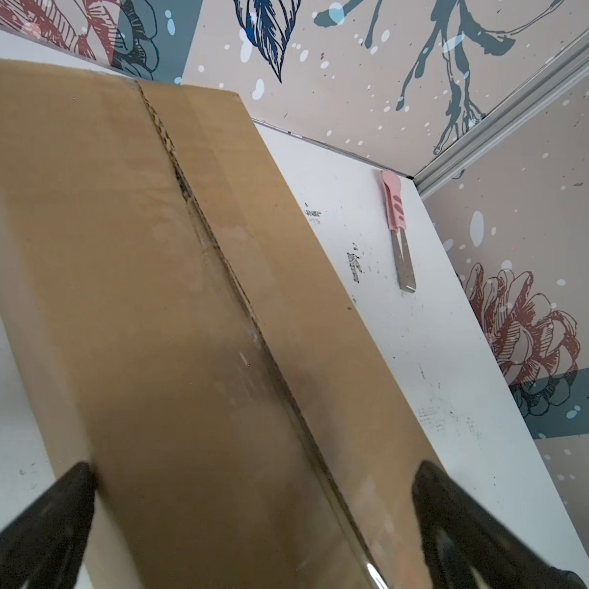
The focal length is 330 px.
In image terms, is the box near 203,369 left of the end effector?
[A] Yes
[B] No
[A]
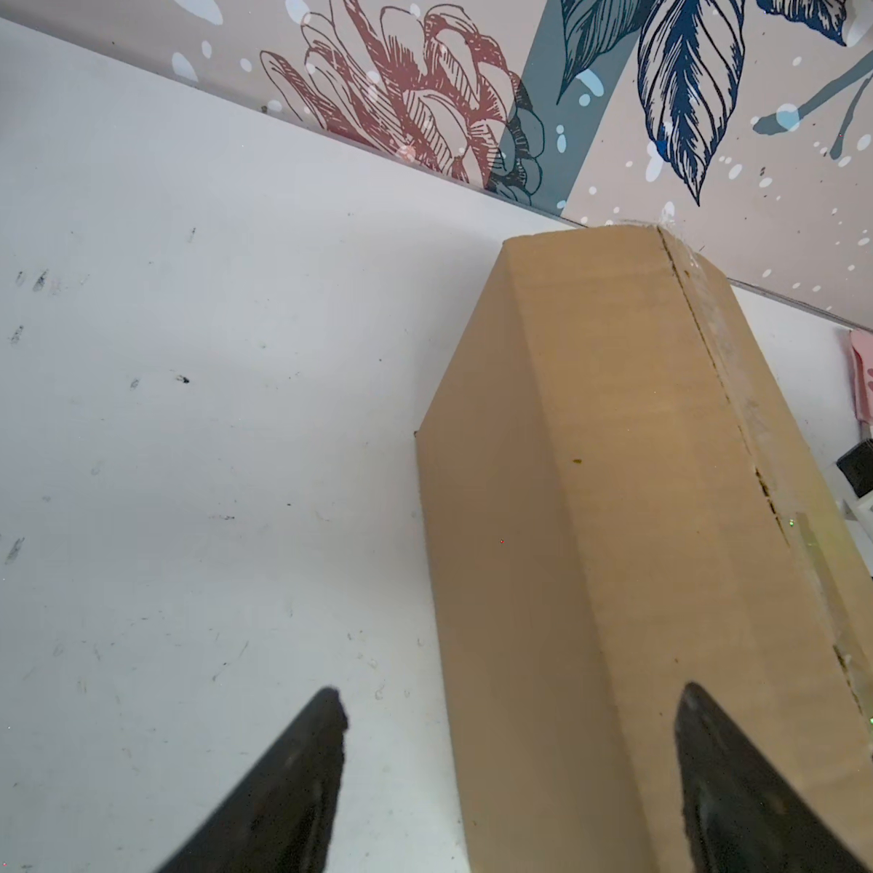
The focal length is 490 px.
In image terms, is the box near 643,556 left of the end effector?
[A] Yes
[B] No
[B]
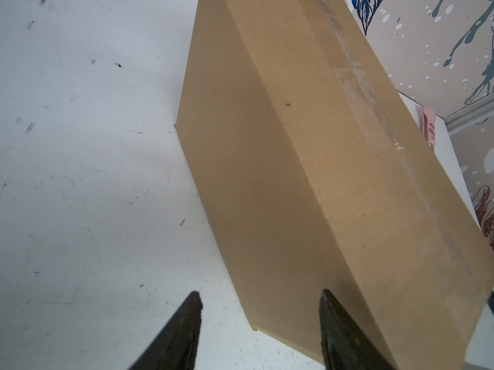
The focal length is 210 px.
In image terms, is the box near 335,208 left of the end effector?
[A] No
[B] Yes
[A]
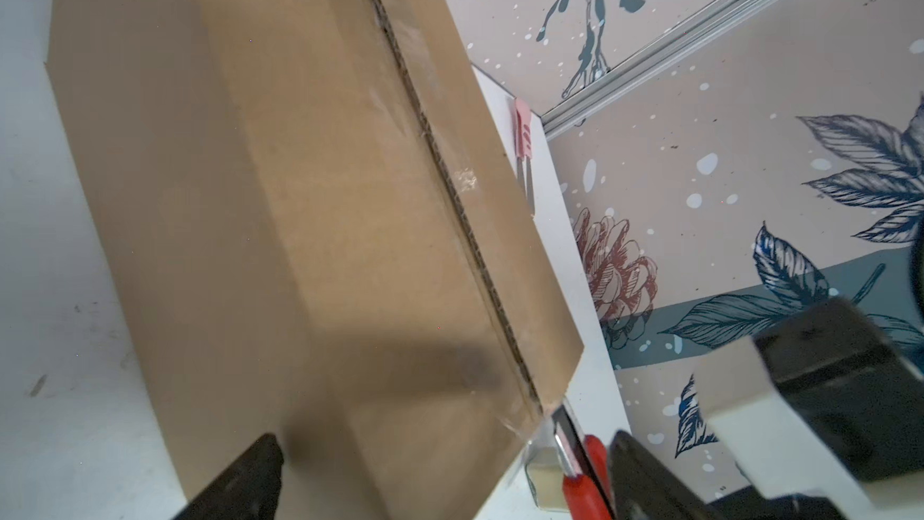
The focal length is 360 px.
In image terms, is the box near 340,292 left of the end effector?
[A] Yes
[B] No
[A]
